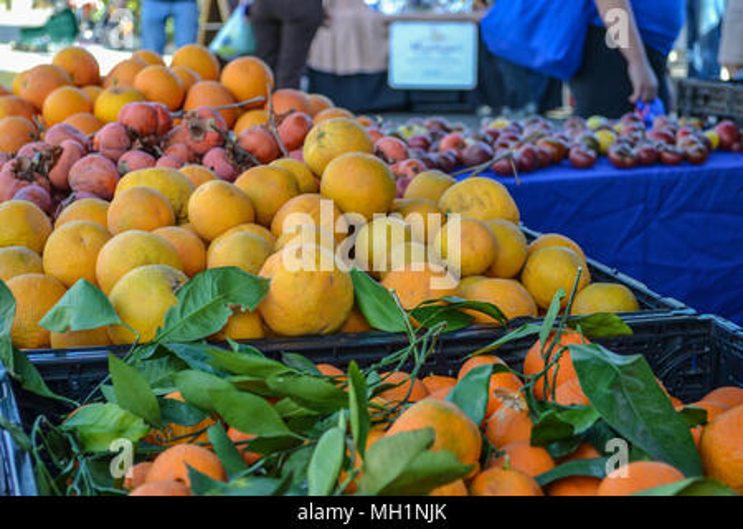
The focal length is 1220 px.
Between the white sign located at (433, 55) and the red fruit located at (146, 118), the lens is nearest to the red fruit.
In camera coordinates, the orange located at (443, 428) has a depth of 0.80 m.
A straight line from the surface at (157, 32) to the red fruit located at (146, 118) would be 2.82 m long.
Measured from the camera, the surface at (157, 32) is 4.16 m away.
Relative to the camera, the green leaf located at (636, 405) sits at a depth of 0.83 m.
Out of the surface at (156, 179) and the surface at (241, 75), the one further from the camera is the surface at (241, 75).
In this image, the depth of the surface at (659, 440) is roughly 0.83 m.
